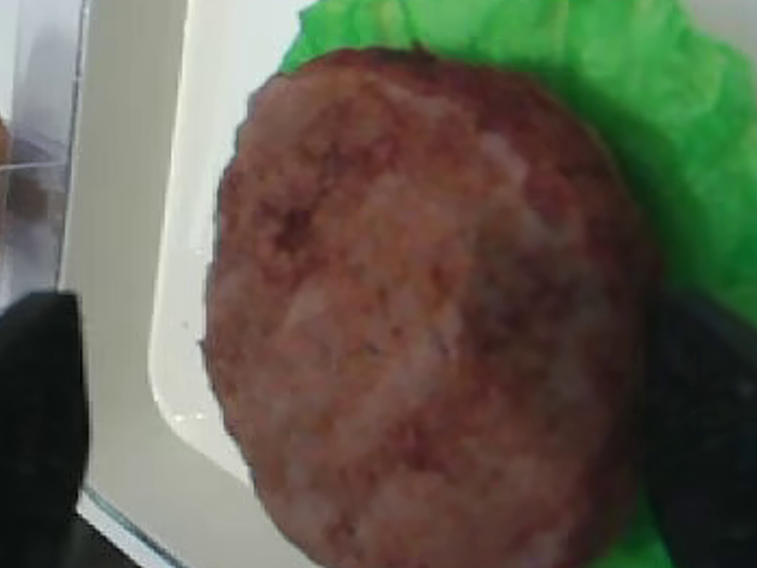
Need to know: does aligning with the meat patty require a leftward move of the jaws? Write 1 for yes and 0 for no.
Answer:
0
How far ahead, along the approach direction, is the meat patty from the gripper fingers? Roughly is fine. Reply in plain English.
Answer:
Something like 4 centimetres.
